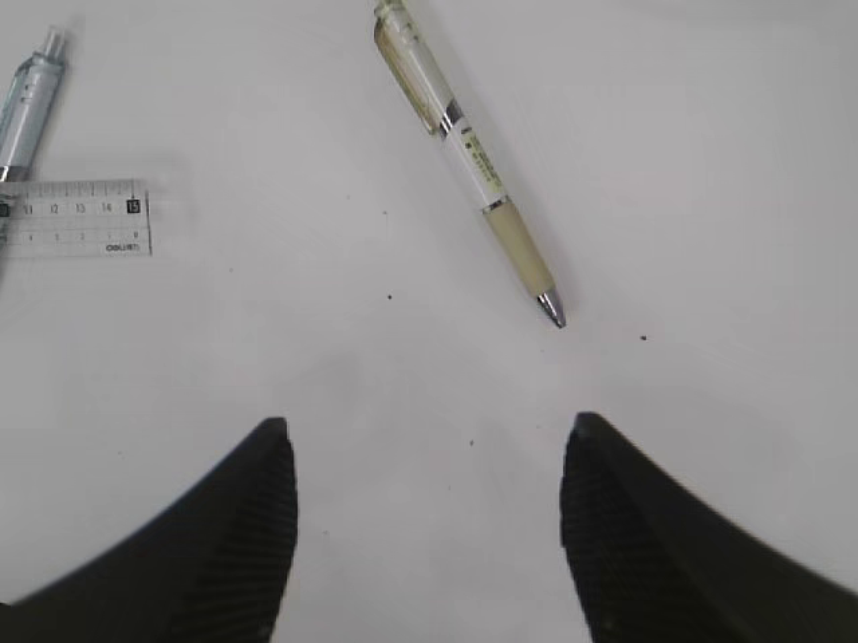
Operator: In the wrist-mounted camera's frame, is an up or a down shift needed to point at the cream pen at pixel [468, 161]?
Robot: up
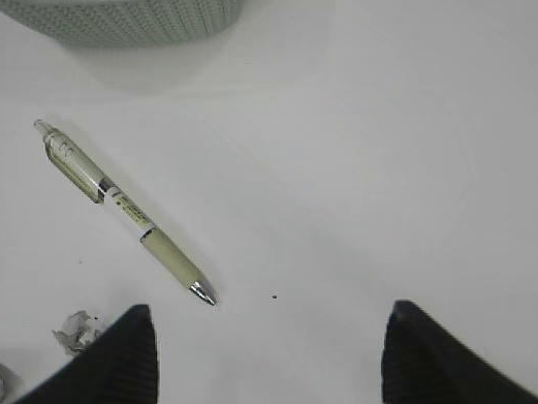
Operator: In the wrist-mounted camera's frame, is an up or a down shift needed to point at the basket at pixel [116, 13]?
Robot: up
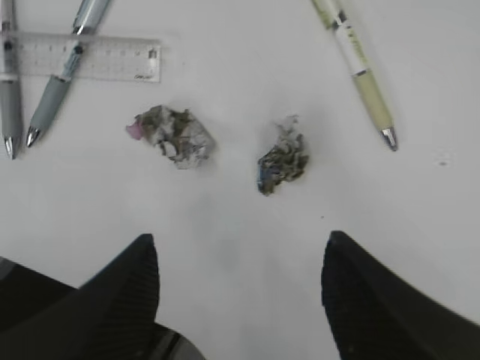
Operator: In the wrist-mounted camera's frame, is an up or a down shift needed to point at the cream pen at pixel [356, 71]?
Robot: up
